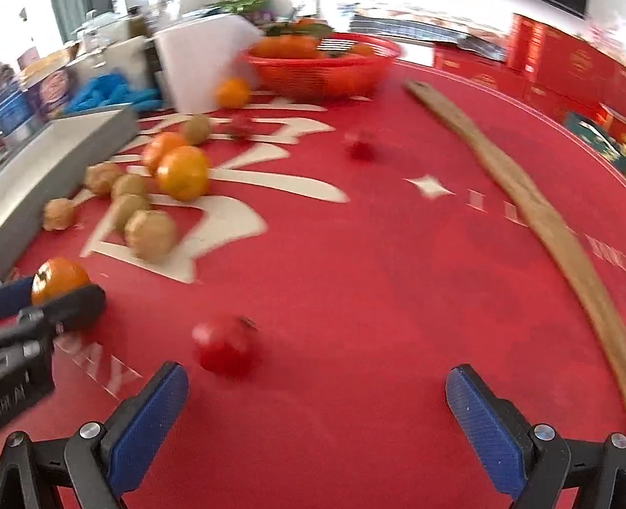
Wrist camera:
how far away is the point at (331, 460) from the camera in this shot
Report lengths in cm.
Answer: 9.3 cm
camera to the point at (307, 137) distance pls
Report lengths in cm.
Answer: 23.1 cm
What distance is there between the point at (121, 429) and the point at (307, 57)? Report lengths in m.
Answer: 0.307 m
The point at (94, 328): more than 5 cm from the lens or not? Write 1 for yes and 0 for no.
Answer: 1
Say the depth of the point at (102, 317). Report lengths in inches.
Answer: 5.3 in
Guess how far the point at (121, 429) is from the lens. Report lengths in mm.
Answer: 62 mm
